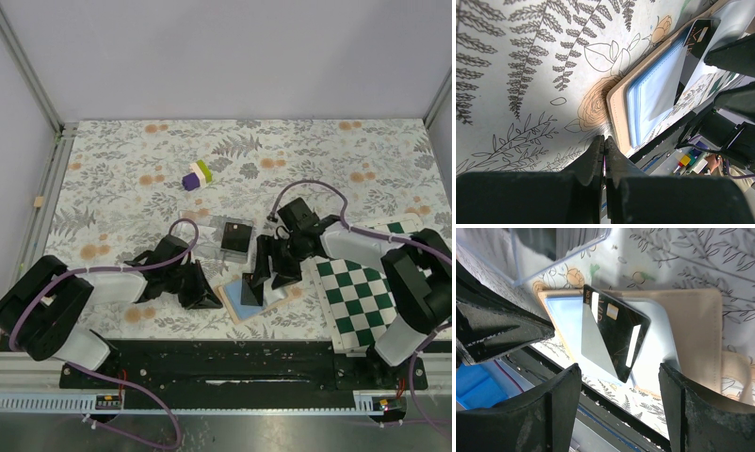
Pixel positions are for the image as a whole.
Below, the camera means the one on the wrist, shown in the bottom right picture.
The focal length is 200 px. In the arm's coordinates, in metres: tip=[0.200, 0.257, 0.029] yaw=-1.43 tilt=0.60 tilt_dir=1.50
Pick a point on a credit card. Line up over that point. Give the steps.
Credit card: at (617, 335)
Where the gripper would land: (631, 354)
Error right in the image: about -0.012 m
Error up in the image: about 0.014 m
Image right, in the arm's axes = (cos(yaw), sin(yaw)) = (cos(-1.43), sin(-1.43)) = (0.140, -0.990)
Image up, in the arm's axes = (-sin(yaw), cos(yaw)) = (0.990, 0.140)
Move = error right * image right + error up * image up = -0.012 * (0.140, -0.990) + 0.014 * (0.990, 0.140) = (0.012, 0.014) m
Target = tip + move = (0.200, 0.257) + (0.012, 0.014) = (0.212, 0.271) m
Distance to move = sqrt(0.012^2 + 0.014^2) = 0.018 m
Lined up to begin with (within 0.02 m)? 0.018 < 0.02, so yes
